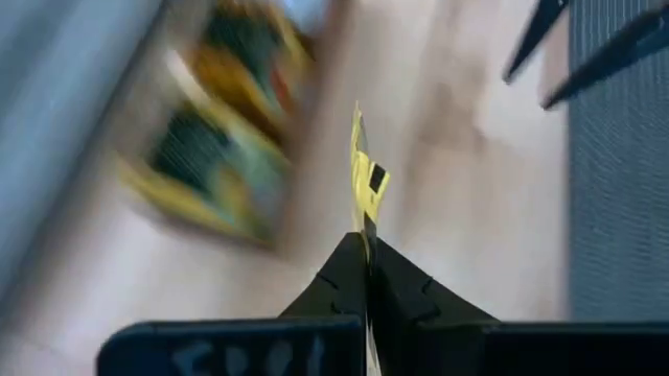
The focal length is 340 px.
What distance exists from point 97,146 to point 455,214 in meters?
0.268

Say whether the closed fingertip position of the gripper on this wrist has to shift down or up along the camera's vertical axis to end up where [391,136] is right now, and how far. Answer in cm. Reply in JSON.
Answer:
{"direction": "up", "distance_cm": 6.1}

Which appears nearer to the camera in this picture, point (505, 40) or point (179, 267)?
point (179, 267)

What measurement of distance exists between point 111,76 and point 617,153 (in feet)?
1.303

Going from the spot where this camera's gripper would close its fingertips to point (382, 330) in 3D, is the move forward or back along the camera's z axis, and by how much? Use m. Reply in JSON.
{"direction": "back", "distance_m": 0.027}

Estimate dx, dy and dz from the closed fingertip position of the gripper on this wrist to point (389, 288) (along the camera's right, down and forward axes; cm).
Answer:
(0.1, 0.2, -3.5)

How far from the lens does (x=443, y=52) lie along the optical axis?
0.281 meters

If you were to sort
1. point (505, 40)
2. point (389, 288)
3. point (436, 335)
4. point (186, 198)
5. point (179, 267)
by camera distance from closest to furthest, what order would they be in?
point (436, 335) < point (389, 288) < point (186, 198) < point (179, 267) < point (505, 40)

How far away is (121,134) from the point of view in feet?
0.826

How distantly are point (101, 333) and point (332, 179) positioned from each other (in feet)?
0.602

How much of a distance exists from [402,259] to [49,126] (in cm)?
27.8

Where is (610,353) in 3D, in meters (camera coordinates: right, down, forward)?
(0.030, 0.018, 0.037)

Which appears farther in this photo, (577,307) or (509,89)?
(509,89)

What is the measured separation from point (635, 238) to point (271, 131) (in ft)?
0.893

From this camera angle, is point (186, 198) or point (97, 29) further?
point (97, 29)

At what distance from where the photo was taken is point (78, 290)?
0.223 meters

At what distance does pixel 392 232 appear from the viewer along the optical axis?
24.1cm

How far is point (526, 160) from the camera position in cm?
25.9

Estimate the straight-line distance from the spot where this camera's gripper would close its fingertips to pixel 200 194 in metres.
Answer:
0.129

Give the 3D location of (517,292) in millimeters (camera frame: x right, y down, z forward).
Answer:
(125, 71, 233)

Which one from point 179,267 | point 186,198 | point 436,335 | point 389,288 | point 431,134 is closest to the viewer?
point 436,335

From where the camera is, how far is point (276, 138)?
0.739 ft

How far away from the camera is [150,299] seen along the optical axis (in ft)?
0.734

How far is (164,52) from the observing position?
27.1 cm

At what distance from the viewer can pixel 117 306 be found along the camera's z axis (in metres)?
0.222

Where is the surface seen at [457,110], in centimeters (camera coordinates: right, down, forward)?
(9.5, -6.4, 26.8)

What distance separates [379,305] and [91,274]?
22.8cm
